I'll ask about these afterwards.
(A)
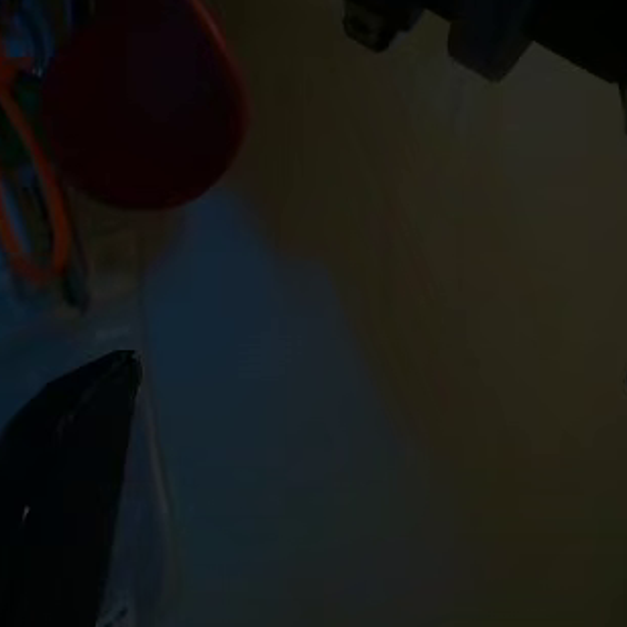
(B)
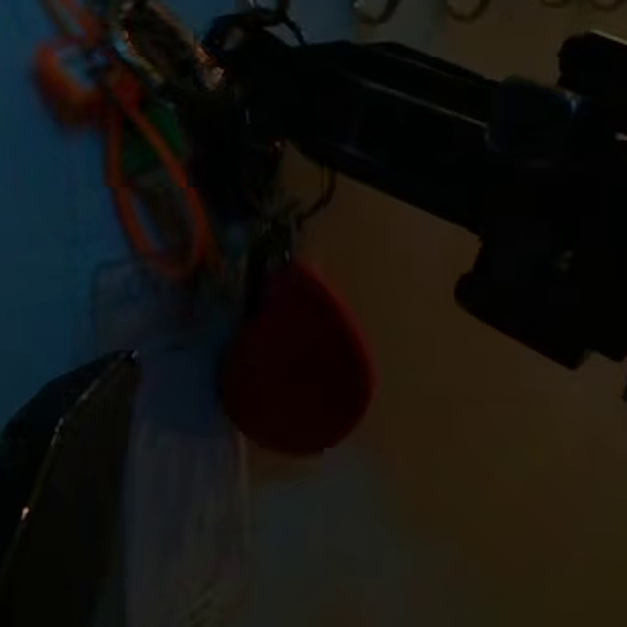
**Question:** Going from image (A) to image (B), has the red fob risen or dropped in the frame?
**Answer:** dropped

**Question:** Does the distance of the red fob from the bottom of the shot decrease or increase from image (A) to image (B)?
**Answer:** decrease

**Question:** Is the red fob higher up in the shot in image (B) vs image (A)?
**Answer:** no

